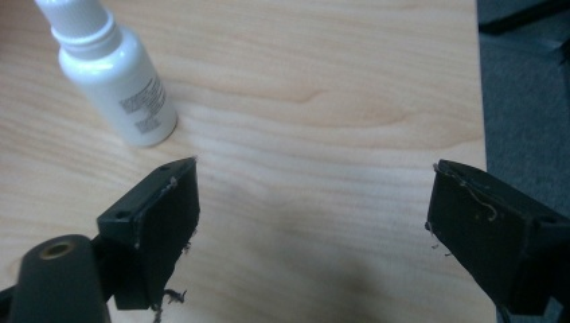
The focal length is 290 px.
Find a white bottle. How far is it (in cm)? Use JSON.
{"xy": [105, 63], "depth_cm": 10.6}
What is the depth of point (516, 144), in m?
0.87
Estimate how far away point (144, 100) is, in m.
0.12
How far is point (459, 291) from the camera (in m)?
0.12
